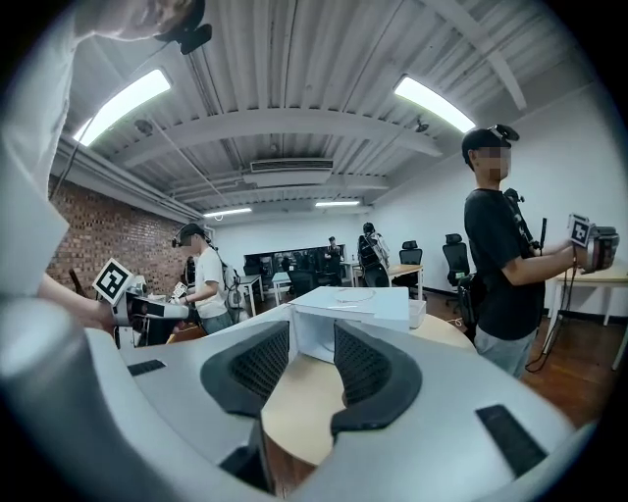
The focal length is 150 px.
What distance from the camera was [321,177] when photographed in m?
2.757

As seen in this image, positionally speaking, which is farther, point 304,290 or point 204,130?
point 304,290

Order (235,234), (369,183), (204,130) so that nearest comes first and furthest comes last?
(204,130) → (369,183) → (235,234)

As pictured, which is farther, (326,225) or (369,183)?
(326,225)

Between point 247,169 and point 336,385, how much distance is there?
3.148 m

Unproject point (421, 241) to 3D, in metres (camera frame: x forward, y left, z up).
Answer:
(2.855, -2.401, 0.167)

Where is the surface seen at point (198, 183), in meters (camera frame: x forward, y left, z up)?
(2.368, 2.269, 1.300)

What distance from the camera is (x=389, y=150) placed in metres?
2.388

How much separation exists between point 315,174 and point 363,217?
2914 mm

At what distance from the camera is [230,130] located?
1.320 metres

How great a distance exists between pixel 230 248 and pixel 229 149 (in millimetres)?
3089

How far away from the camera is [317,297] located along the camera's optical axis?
24.53 inches

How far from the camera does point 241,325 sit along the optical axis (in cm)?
40.9

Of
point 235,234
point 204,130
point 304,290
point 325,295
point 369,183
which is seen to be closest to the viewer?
point 325,295

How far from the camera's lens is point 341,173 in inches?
128.12

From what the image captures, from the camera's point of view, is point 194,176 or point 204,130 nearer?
point 204,130

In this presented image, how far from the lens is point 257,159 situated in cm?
238.8

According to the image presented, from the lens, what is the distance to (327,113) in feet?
4.930

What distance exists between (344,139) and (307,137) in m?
0.631

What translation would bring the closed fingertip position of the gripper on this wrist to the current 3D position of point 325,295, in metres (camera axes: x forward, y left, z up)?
(0.528, -0.061, -0.152)

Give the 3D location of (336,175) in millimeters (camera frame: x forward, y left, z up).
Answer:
(3254, -541, 1752)

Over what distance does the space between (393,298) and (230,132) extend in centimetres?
216.5

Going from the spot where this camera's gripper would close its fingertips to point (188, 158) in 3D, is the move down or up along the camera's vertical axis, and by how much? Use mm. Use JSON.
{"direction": "up", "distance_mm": 1599}

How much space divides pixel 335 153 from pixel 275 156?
1114mm

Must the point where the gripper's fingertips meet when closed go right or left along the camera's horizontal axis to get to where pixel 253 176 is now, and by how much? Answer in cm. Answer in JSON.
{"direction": "left", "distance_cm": 104.6}

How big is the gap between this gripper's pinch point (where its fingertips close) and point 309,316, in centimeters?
64.7

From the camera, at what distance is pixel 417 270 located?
221.0 centimetres
